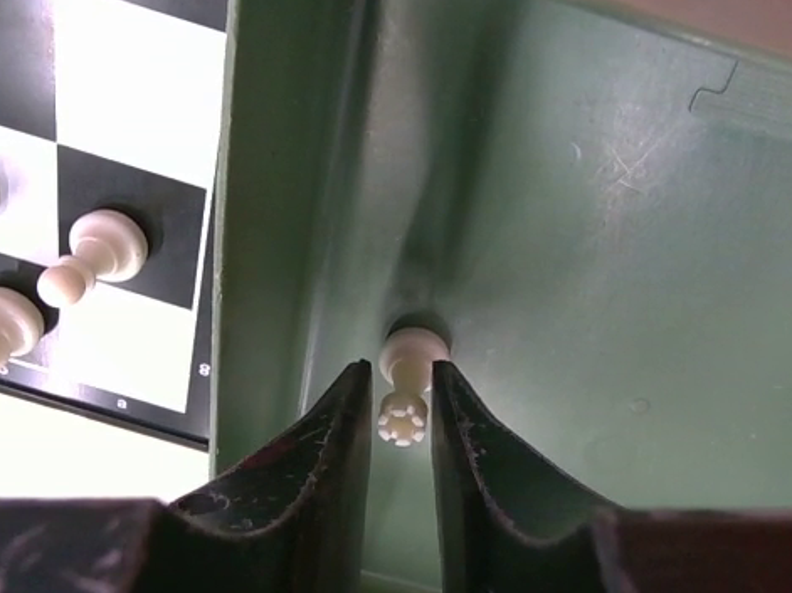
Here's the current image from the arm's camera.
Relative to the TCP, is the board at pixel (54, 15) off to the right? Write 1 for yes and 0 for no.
0

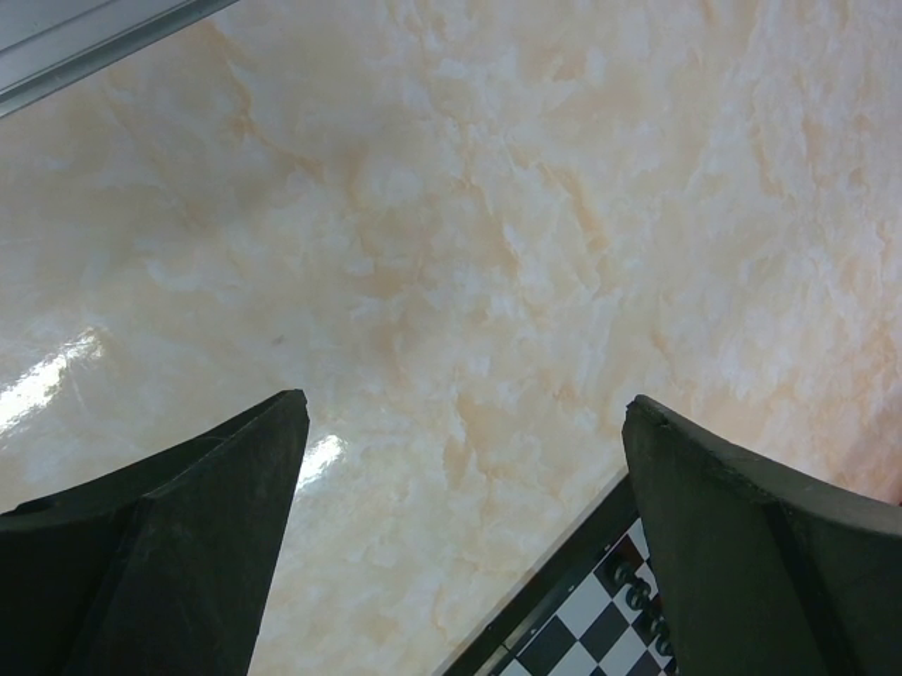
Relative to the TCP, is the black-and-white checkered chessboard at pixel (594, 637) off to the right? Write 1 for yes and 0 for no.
1

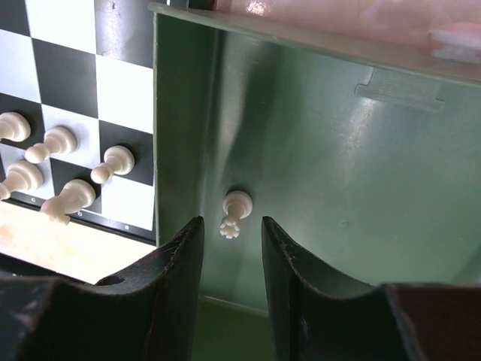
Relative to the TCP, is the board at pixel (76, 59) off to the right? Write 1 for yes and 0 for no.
0

